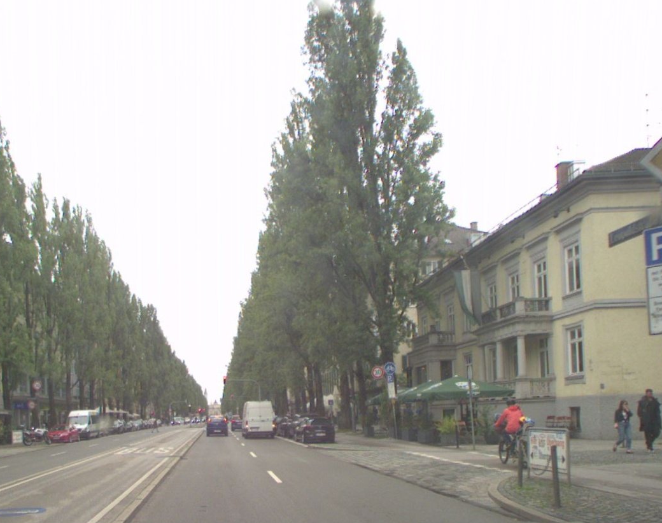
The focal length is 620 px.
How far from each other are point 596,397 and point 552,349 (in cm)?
412

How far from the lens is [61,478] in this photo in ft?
43.0

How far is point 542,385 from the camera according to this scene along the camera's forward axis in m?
31.4

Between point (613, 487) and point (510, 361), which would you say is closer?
point (613, 487)

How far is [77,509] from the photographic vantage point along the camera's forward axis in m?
8.60

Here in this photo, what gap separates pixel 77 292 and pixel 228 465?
47.6 meters

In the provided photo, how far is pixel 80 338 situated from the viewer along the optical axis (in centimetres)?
5879

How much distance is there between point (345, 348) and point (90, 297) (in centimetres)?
4035

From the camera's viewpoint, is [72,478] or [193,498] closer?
[193,498]

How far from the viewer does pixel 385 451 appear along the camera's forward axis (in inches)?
871

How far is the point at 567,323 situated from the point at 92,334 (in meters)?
50.8

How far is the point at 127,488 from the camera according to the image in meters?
11.0

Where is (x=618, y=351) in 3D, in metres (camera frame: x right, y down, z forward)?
(11.61, 3.98, 28.56)

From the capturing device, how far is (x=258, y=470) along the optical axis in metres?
16.3

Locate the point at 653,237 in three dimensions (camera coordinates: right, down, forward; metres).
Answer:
(3.51, -0.15, 8.13)

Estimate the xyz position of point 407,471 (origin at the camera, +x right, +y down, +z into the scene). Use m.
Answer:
(1.90, 5.21, 15.61)

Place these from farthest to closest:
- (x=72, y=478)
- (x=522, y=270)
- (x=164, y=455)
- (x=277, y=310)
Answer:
(x=277, y=310), (x=522, y=270), (x=164, y=455), (x=72, y=478)

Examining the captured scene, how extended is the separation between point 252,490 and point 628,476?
756 cm

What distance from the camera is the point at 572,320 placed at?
1208 inches

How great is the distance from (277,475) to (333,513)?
6.15 metres

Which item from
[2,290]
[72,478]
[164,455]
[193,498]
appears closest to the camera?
[193,498]

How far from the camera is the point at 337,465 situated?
17.8 metres

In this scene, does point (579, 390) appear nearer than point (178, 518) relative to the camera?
No
